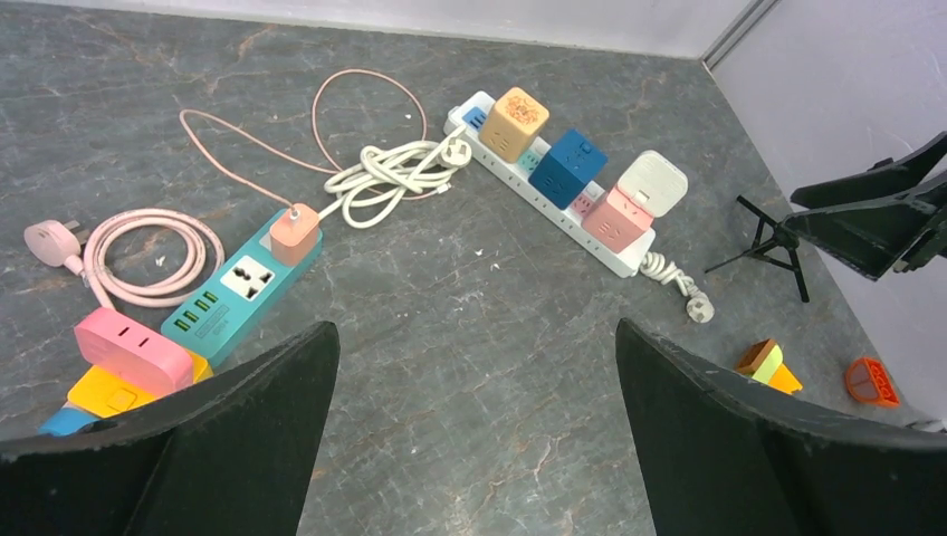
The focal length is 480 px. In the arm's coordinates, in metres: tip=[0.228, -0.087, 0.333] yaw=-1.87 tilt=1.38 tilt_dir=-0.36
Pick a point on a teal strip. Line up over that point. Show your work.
Teal strip: at (240, 293)
Where the gripper would land: (356, 457)
Gap right in the picture ≈ -0.117 m
Gap up in the picture ≈ 0.126 m
Picture right, in the arm's axes = (cos(yaw), sin(yaw)) = (cos(-1.87), sin(-1.87)) = (-0.295, -0.956)
Picture up, in the arm's axes = (-sin(yaw), cos(yaw)) = (0.956, -0.295)
Move = gap right · picture right + gap up · picture up = -0.117 · (-0.295, -0.956) + 0.126 · (0.956, -0.295) = (0.155, 0.075) m
Target = tip + move = (0.228, -0.087) + (0.155, 0.075) = (0.383, -0.012) m
Distance to move = √(0.155² + 0.075²) = 0.172 m
Lined up before the move (within 0.02 m)? 0.172 ≥ 0.02, so no
